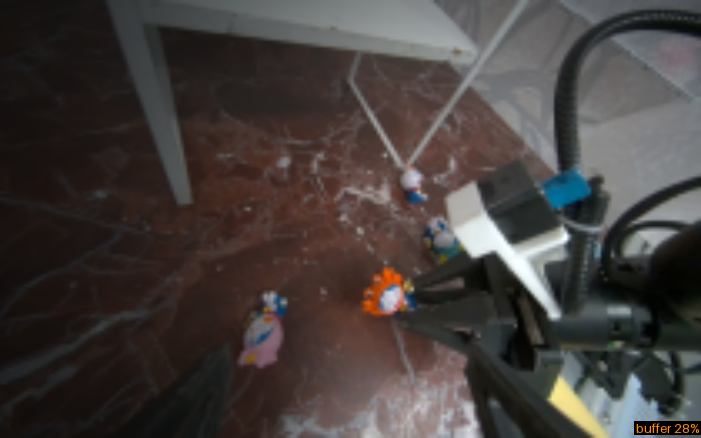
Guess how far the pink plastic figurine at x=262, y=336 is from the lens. The pink plastic figurine at x=262, y=336 sits about 0.184 m away.
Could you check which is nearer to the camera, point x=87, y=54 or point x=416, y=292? Point x=416, y=292 is in front.
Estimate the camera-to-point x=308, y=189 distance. Roughly 0.301 m.
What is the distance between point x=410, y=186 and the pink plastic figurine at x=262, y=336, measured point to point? Just about 0.247 m.
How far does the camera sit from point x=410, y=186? About 0.337 m.
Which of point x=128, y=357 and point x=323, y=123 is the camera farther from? Point x=323, y=123 is deeper.
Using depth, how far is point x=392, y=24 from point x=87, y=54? About 0.361 m apart.
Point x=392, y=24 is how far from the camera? Close to 0.208 m.
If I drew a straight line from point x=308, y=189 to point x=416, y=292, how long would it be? I'd say 0.165 m.
